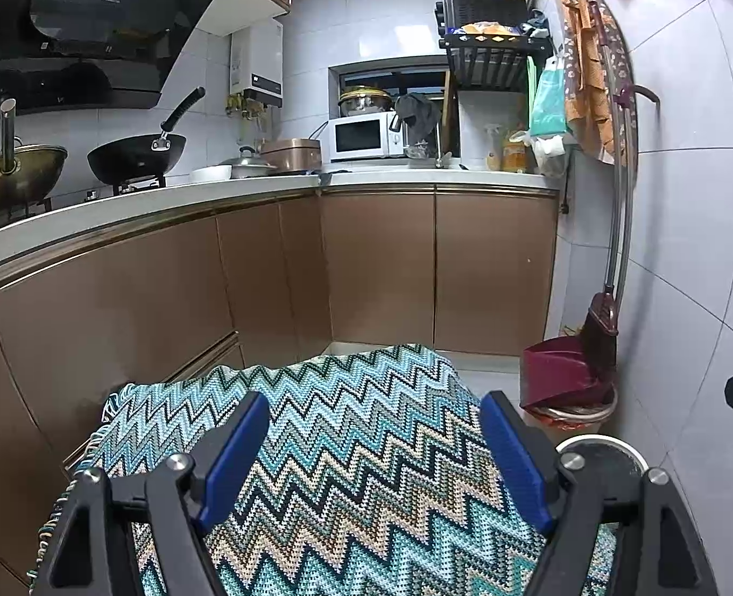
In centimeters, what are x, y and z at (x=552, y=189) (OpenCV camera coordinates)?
(65.6, -38.8, 99.6)

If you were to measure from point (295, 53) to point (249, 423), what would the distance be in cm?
214.4

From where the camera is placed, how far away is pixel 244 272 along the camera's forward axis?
854 mm

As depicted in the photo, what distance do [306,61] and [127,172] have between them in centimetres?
141.6

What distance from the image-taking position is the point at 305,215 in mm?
1165

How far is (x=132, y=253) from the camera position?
0.499 metres

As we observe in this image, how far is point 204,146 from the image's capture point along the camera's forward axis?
1295mm

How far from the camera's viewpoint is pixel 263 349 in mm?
964

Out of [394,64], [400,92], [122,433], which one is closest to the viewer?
[122,433]

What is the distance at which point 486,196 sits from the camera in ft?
3.554

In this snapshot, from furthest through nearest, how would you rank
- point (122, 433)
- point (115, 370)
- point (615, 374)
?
point (615, 374)
point (115, 370)
point (122, 433)

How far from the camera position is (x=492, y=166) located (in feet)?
4.782

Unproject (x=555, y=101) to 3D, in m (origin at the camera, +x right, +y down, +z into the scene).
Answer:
(0.545, -0.580, 0.726)

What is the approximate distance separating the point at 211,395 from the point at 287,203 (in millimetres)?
733

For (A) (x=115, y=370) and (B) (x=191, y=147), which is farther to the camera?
(B) (x=191, y=147)

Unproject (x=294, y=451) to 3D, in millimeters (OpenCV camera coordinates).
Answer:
(-91, 191, 374)

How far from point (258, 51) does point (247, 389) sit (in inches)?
65.82

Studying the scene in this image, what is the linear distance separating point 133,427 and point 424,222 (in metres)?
1.090

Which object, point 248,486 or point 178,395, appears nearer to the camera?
point 248,486

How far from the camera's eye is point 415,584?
0.203 metres

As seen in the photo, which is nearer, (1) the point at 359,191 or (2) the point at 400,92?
(1) the point at 359,191

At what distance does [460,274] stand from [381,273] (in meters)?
0.307

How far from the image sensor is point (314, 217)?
1237mm
